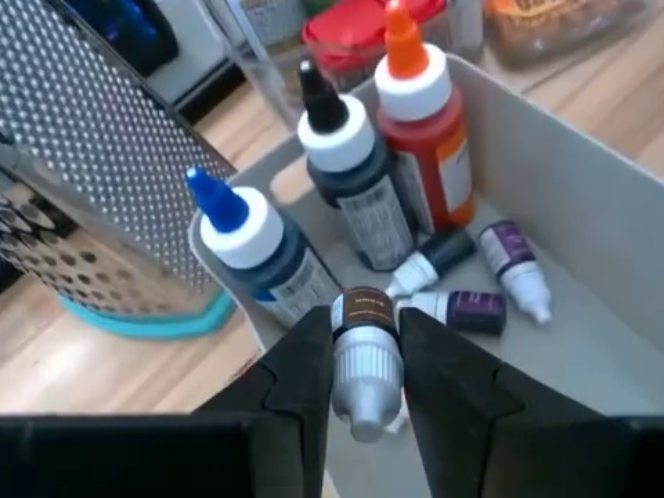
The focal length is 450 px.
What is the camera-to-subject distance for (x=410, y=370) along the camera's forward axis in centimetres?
9.2

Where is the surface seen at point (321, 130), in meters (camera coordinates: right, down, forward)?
(-0.004, -0.043, 0.163)

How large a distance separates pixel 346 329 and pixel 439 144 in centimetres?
10.8

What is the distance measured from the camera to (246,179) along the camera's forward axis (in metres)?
0.200

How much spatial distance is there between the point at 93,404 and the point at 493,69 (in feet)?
1.054

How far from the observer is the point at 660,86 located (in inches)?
9.58

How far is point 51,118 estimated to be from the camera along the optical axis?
0.557 feet

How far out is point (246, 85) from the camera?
1.224 ft

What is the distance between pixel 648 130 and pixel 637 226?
117 mm

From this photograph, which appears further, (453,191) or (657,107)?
(657,107)

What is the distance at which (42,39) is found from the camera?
16.4 centimetres

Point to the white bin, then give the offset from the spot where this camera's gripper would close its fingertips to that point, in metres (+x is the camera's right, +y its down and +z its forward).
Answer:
(599, 208), offset (0.087, -0.035, 0.052)

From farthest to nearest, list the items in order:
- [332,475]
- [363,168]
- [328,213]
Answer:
1. [328,213]
2. [363,168]
3. [332,475]

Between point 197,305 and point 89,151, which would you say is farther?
point 197,305

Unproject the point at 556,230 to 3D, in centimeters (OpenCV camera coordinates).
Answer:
(9.7, -0.8, 19.4)

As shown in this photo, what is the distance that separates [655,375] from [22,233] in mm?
273

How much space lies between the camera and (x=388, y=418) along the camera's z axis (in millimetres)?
88

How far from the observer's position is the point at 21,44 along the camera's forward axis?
0.158 m
